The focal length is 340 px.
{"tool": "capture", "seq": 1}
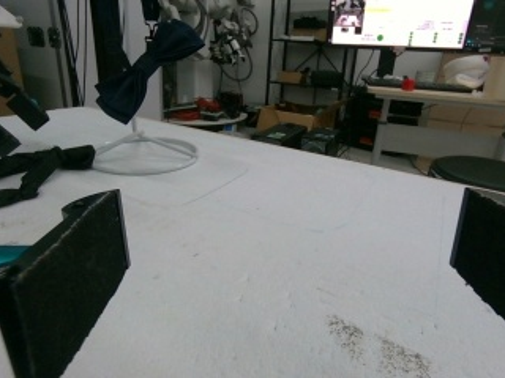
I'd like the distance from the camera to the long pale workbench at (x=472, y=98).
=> Approx. 4.1 ft
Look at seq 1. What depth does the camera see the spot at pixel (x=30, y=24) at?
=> Approx. 6.6 ft
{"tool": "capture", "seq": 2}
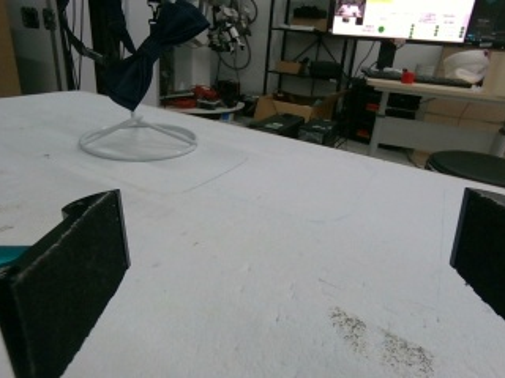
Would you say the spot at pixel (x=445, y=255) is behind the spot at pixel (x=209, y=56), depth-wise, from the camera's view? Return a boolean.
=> False
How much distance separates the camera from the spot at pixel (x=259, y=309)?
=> Approx. 0.6 ft
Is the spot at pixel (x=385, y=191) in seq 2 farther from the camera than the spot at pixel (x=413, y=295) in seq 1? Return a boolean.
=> True
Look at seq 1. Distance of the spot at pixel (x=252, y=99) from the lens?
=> Approx. 11.1 ft
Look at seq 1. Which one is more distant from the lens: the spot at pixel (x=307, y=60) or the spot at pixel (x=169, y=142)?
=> The spot at pixel (x=307, y=60)
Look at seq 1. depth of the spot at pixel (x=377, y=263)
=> Approx. 0.8 ft
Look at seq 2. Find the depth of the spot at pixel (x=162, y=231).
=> Approx. 0.8 ft
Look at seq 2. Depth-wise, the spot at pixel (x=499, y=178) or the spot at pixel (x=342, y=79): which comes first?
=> The spot at pixel (x=499, y=178)
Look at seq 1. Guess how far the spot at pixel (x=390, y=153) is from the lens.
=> Approx. 9.2 ft
